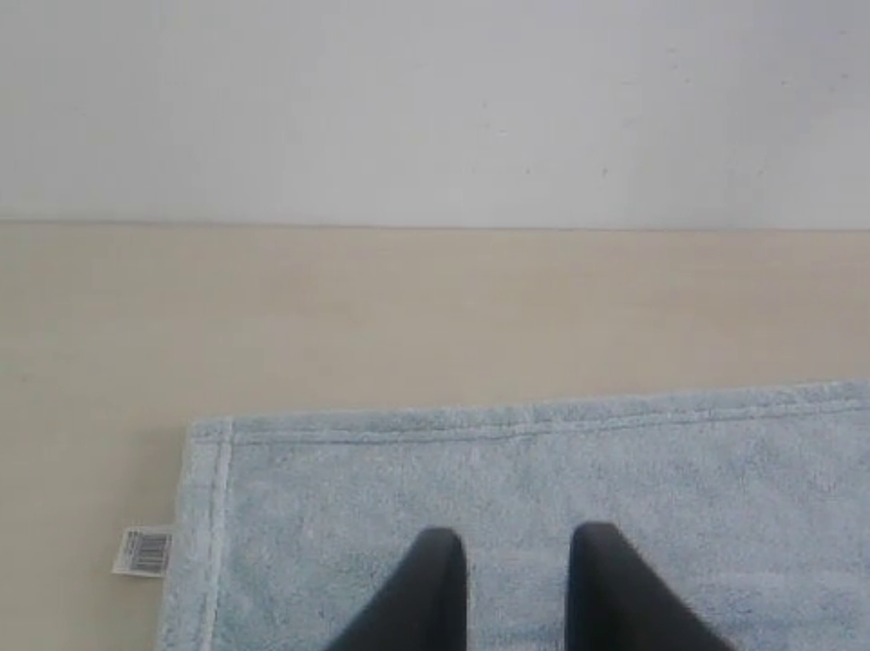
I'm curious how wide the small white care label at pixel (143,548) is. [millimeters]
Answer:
roughly 22 millimeters
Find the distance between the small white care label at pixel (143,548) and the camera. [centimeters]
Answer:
roughly 40.4 centimeters
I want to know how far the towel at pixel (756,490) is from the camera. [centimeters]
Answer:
roughly 44.5 centimeters
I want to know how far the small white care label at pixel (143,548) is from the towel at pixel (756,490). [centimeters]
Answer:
roughly 29.1 centimeters
